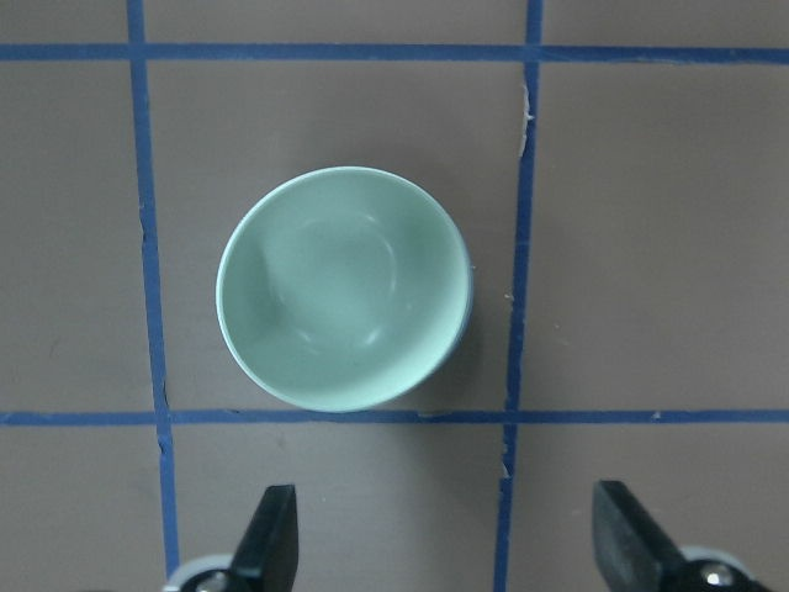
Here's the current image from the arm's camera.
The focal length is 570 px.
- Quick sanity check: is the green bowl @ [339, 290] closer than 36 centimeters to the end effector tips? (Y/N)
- Y.
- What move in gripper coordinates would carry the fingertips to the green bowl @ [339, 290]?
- 5.1 centimeters to the left, then 3.9 centimeters up, then 21.2 centimeters forward.
